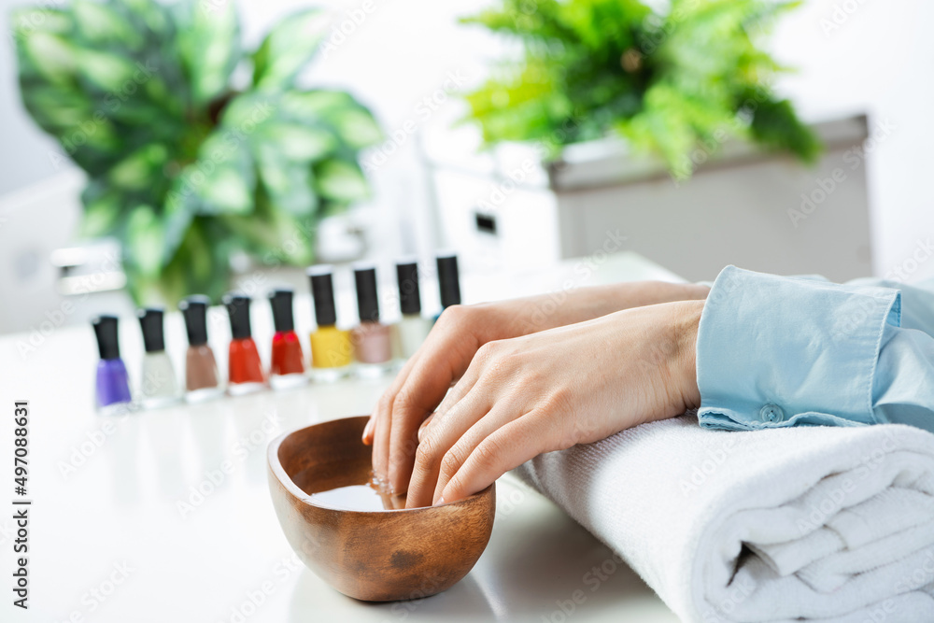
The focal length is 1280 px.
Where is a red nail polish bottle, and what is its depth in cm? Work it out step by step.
Pixel: (242, 349)
Edges: (236, 293), (247, 392)
Size in the image = sqrt((247 - 236)^2 + (392 - 293)^2) = 100 px
True size ≈ 7.0 cm
Distance = focal length * true size / size in the image = 1280 * 7.0 / 100 = 89.6 cm
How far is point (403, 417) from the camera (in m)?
0.678
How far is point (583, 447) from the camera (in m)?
0.632
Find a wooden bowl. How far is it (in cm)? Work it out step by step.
Pixel: (375, 533)
Edges: (270, 464), (466, 573)
Size in the image = sqrt((466 - 270)^2 + (573 - 464)^2) = 224 px
True size ≈ 10.5 cm
Distance = focal length * true size / size in the image = 1280 * 10.5 / 224 = 60.0 cm
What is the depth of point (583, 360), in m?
0.634
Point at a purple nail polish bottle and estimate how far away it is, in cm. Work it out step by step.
Pixel: (110, 365)
Edges: (105, 316), (114, 406)
Size in the image = sqrt((114 - 105)^2 + (406 - 316)^2) = 90 px
True size ≈ 6.2 cm
Distance = focal length * true size / size in the image = 1280 * 6.2 / 90 = 88.2 cm
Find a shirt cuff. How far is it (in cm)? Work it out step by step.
Pixel: (790, 350)
Edges: (697, 365), (898, 324)
Size in the image = sqrt((898 - 697)^2 + (365 - 324)^2) = 205 px
True size ≈ 10.0 cm
Distance = focal length * true size / size in the image = 1280 * 10.0 / 205 = 62.4 cm
